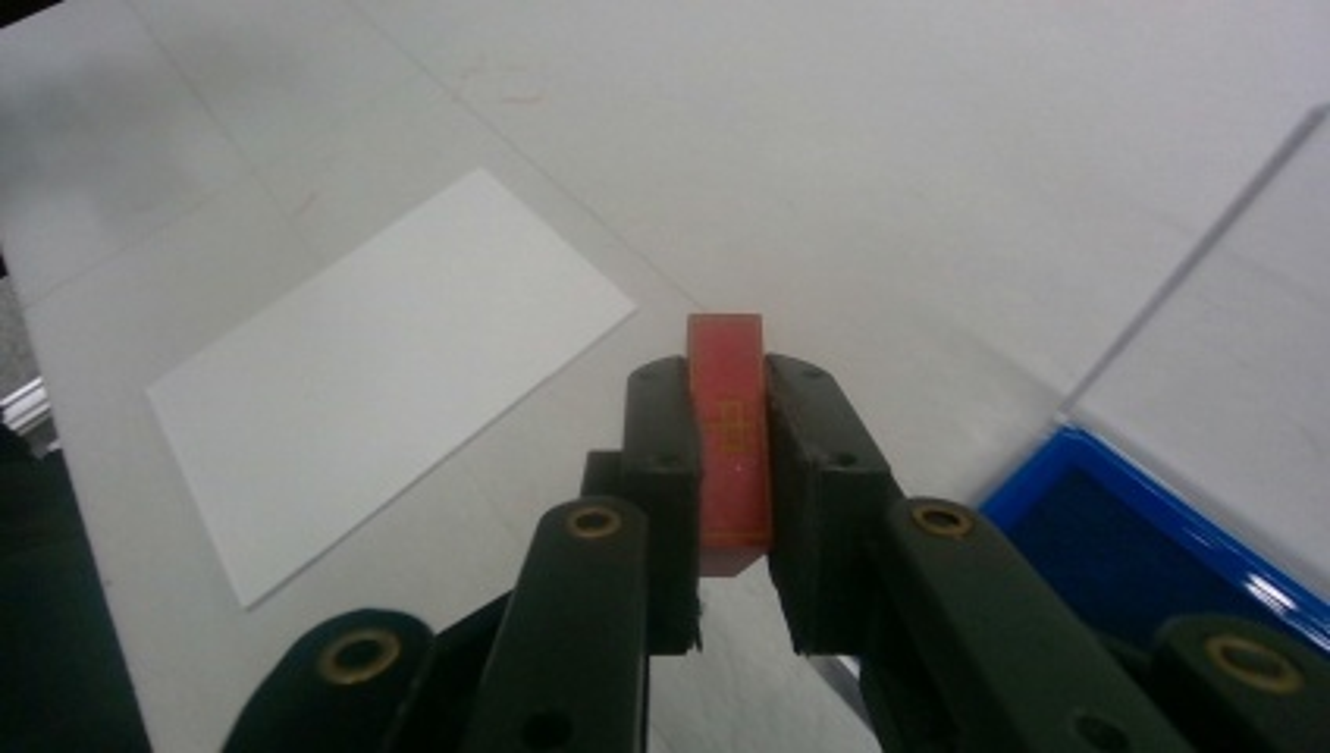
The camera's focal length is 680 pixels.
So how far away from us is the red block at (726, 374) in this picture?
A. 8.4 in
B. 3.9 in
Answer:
B.
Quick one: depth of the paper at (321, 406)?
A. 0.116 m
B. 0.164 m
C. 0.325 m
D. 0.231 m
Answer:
D.
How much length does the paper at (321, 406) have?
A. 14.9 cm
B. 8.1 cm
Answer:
A.
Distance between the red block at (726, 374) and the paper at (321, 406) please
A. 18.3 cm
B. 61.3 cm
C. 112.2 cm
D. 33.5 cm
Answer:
A.
